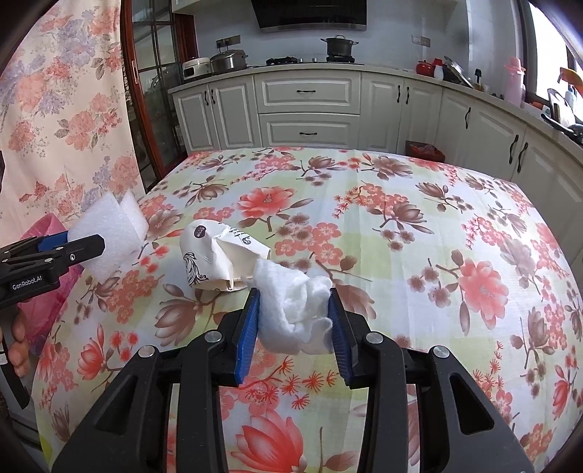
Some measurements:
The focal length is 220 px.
Query: Estimate depth: the spot at (206, 255). Answer in centimetres. Return JSON.
Result: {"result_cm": 17.6}
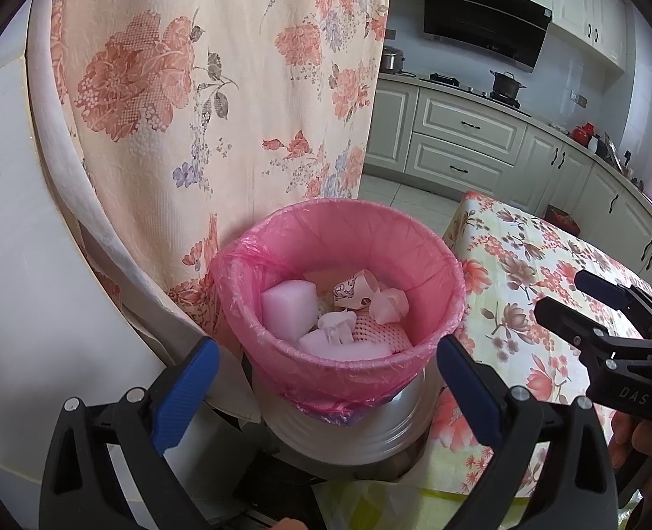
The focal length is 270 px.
Query: Estimate depth: the spot at (438, 181). Answer in centimetres. Return JSON.
Result: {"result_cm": 169.0}
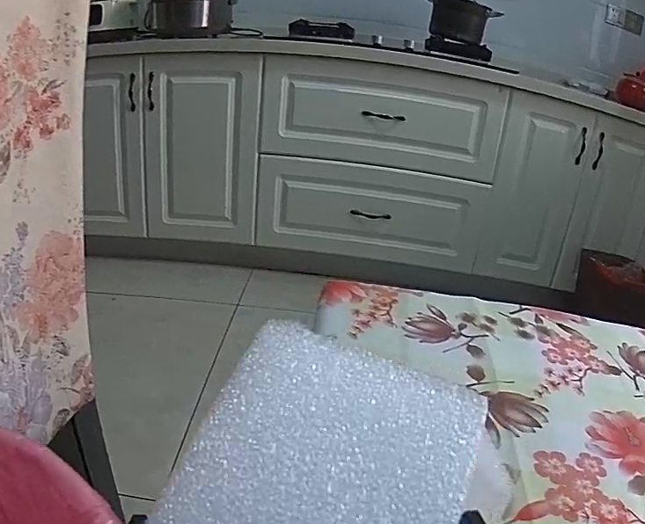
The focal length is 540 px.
Query: Estimate depth: the spot at (383, 137). Answer in centimetres. Return JSON.
Result: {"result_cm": 164.7}
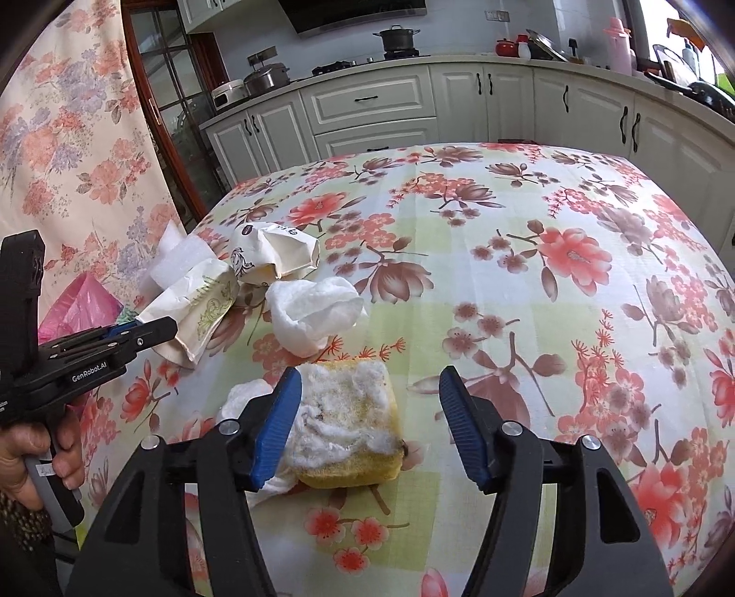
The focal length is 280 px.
Query: Estimate depth: the spot at (473, 314). Answer in centimetres. Return JSON.
Result: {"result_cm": 18.3}
